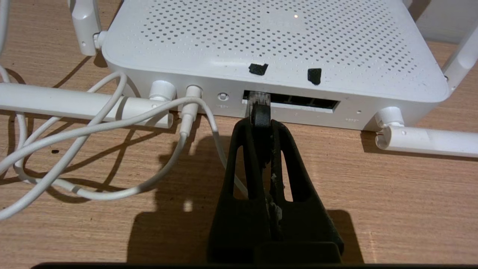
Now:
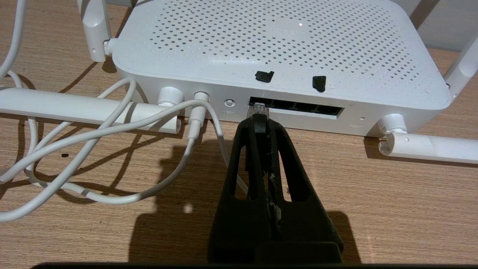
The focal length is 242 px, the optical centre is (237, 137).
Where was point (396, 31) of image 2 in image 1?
[393, 22]
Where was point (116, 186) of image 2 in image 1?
[110, 183]
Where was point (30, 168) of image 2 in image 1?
[19, 164]
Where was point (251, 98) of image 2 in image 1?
[245, 91]
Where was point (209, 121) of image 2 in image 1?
[202, 115]
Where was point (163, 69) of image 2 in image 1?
[154, 62]
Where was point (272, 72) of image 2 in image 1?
[266, 65]
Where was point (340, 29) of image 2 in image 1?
[336, 20]
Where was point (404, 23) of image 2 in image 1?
[402, 14]
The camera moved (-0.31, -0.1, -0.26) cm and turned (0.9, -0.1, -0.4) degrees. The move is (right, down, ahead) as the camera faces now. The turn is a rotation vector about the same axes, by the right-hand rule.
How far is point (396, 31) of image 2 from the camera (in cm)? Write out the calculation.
In image 1: (393, 22)
Lens distortion: small
Without the rotation = (393, 22) rotated by (-0.9, 0.1, 0.4) degrees = (393, 28)
Parallax in x = 393 - 396 = -3 px, too small to triangulate
Depth by eye ≈ 16.6 cm
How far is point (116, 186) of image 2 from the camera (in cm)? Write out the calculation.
In image 1: (110, 183)
Lens distortion: small
Without the rotation = (110, 183) rotated by (-0.9, 0.1, 0.4) degrees = (110, 186)
Parallax in x = 110 - 116 = -6 px, too small to triangulate
Depth by eye ≈ 12.8 cm
